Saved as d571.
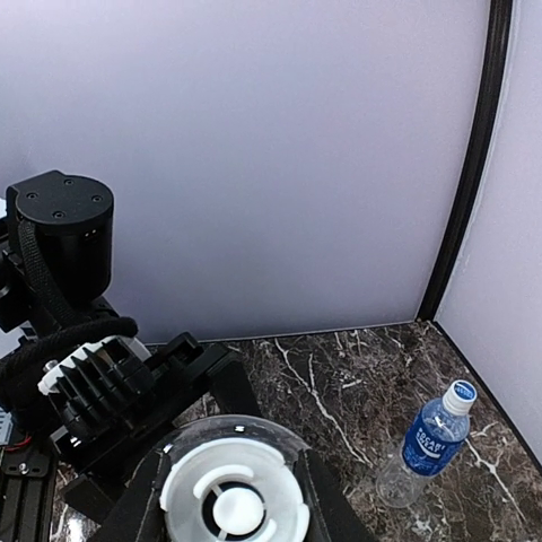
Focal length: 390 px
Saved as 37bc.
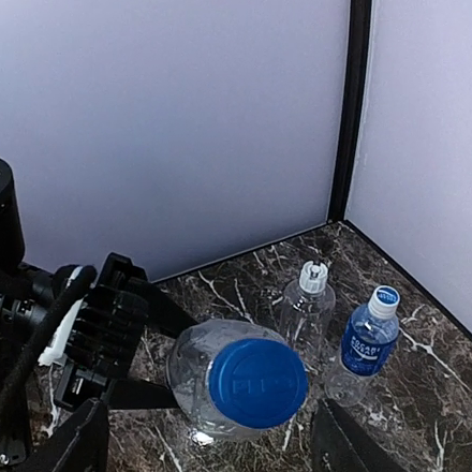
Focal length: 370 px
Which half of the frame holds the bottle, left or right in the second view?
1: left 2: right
2
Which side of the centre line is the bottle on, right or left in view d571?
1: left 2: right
2
